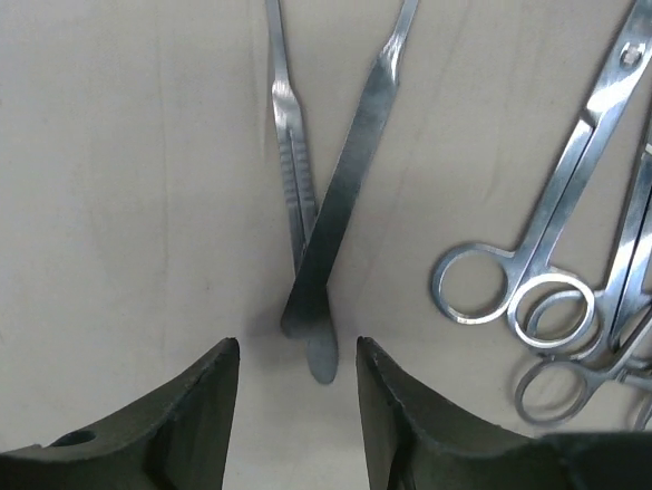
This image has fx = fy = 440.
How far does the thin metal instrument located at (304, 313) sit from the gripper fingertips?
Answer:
14 mm
